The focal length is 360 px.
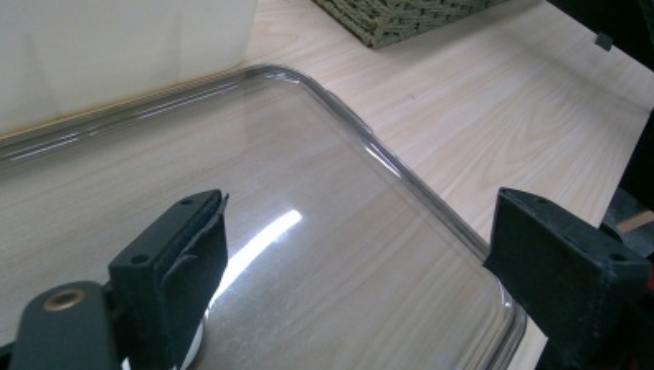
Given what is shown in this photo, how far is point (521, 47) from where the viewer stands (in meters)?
0.37

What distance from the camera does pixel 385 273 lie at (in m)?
0.17

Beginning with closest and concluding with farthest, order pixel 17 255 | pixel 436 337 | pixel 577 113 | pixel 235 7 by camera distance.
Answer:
pixel 17 255 → pixel 436 337 → pixel 235 7 → pixel 577 113

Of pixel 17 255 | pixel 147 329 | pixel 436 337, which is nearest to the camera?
pixel 147 329

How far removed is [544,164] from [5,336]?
12.19 inches

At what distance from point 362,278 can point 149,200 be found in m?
0.10

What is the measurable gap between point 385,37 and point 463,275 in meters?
0.19

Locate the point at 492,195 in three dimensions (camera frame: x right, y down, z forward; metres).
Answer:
(0.104, 0.007, 0.225)

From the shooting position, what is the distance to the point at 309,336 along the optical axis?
0.14 m

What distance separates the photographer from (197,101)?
0.19m

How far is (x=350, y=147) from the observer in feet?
0.69

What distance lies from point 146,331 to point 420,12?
30.2 centimetres

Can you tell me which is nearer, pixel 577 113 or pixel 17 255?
pixel 17 255

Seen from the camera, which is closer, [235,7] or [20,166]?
[20,166]

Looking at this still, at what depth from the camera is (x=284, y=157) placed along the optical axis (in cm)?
19.1

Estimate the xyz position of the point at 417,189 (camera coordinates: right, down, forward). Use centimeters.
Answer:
(5.2, 0.2, 20.8)

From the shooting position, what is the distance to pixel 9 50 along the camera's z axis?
0.12 metres

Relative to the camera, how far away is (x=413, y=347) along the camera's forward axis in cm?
15.2

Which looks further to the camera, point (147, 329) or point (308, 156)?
point (308, 156)

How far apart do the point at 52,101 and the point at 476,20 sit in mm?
380

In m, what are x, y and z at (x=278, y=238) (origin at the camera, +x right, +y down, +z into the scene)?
(-0.022, 0.024, 0.163)

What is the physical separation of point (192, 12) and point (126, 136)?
0.07 m

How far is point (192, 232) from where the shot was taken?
0.255ft
